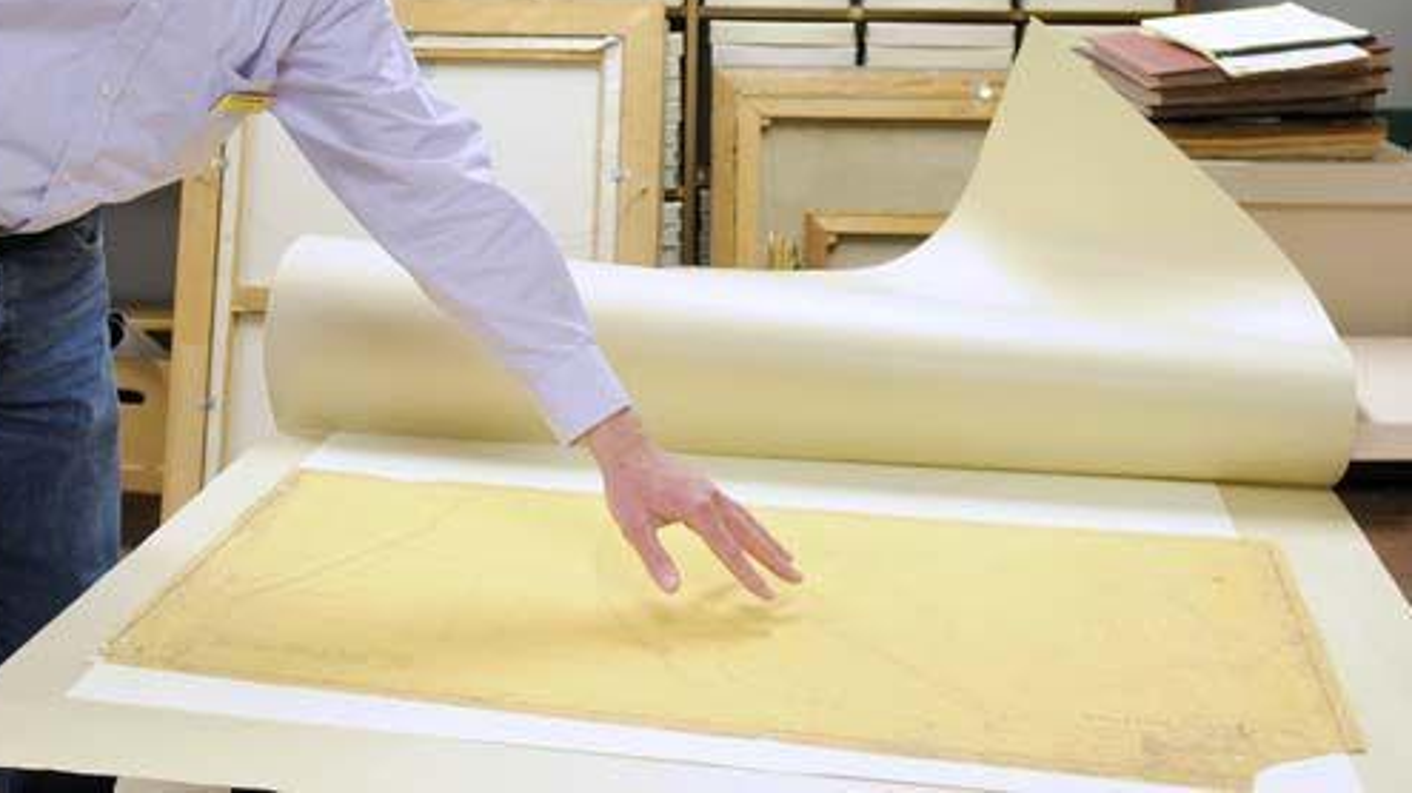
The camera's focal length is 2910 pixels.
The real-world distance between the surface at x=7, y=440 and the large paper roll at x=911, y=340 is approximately 2.9 feet.
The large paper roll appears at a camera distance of 9.5 feet.
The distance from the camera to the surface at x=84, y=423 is 9.3 feet.
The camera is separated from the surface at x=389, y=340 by 9.8 feet.
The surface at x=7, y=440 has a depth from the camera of 9.1 feet.
